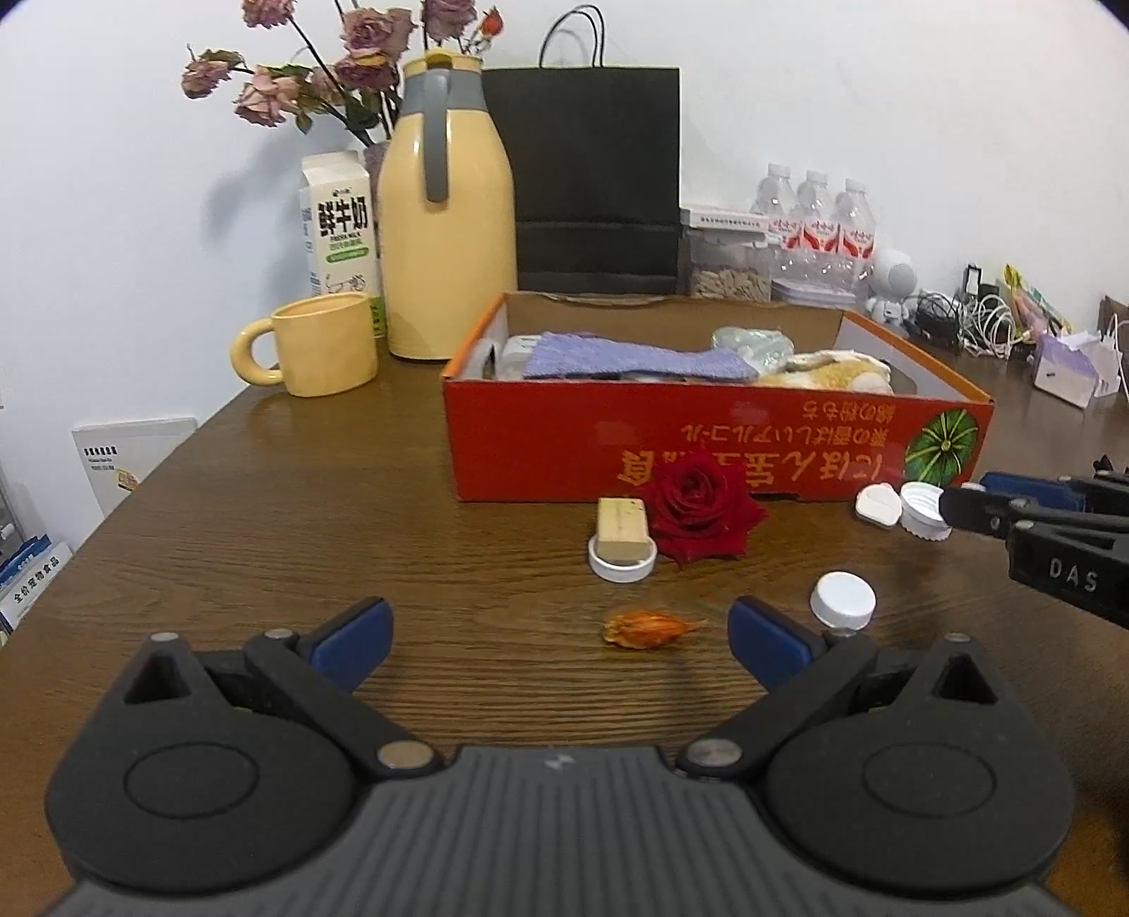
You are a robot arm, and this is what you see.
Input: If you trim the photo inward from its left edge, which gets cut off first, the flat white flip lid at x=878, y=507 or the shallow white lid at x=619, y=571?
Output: the shallow white lid
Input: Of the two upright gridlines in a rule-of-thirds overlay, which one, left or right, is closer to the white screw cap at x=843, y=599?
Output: right
